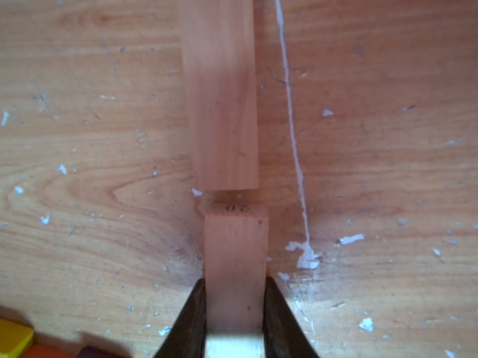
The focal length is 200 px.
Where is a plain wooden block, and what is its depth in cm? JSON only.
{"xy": [235, 248], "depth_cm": 8.0}
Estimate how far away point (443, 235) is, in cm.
8.6
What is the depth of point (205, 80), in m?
0.071
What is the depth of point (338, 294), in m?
0.096
